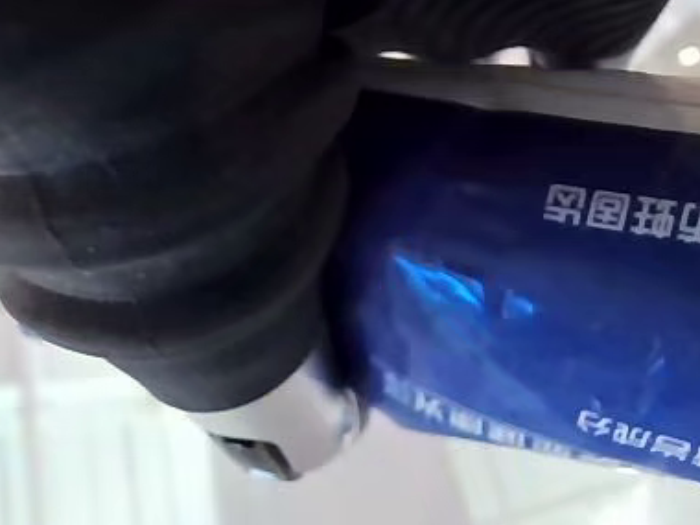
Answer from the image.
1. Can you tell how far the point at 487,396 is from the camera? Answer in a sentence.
The distance from the camera to the point at 487,396 is 3.3 inches.
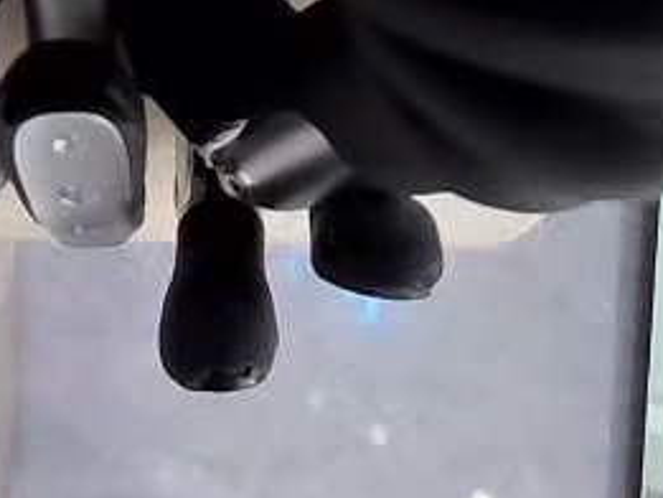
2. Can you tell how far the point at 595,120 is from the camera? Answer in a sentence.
The distance from the camera to the point at 595,120 is 2.6 inches.
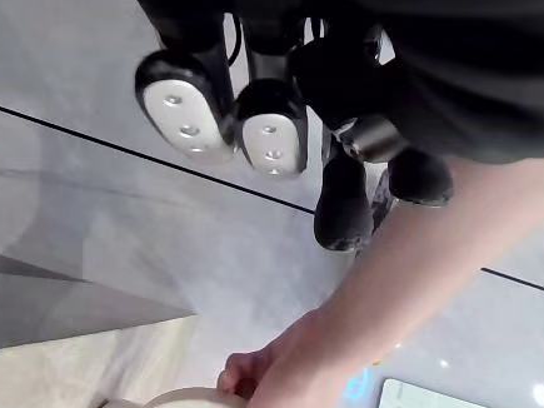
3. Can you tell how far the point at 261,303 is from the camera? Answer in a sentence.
The distance from the camera to the point at 261,303 is 22.2 inches.
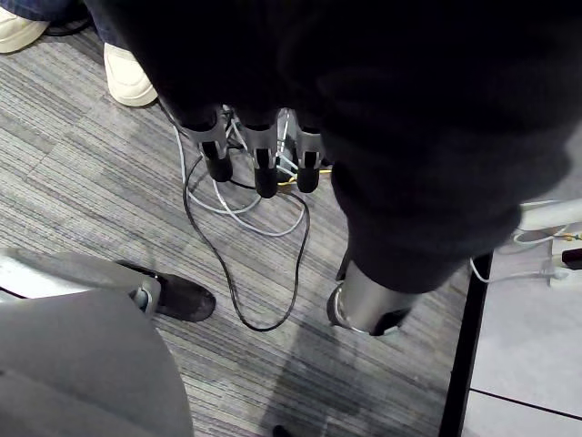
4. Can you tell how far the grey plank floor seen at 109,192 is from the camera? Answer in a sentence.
The distance from the camera to the grey plank floor seen at 109,192 is 20.0 inches.
